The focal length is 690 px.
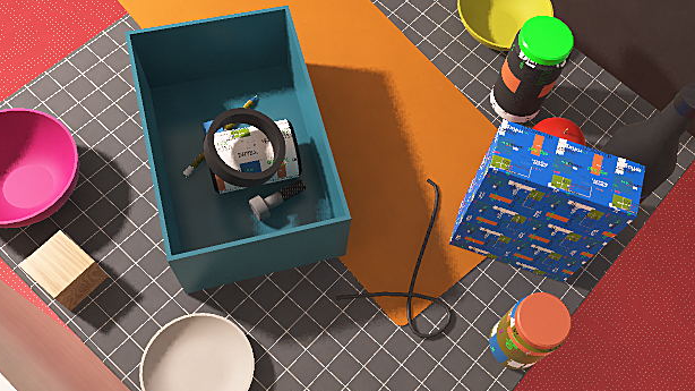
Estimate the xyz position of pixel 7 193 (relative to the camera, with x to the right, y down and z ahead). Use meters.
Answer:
(-0.421, -0.002, 0.886)

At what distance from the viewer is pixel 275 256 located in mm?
812

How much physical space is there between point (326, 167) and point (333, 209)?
0.056 meters

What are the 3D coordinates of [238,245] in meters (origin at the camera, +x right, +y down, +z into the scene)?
(-0.117, 0.054, 0.749)

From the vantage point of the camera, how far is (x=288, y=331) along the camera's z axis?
0.835 metres

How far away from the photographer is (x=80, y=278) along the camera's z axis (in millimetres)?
800

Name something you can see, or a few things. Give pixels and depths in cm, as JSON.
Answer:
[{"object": "bowl", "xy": [500, 6], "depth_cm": 105.4}, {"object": "bolt", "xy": [274, 200], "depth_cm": 87.5}]

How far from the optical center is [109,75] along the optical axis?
0.969 metres

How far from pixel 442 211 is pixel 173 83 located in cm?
40.3

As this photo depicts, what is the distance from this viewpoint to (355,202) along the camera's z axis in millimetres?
908

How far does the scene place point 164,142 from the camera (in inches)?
36.45

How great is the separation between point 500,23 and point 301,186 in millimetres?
412

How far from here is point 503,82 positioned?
0.922m

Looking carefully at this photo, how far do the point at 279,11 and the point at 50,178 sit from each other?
35.6cm

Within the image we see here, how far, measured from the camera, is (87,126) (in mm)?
935
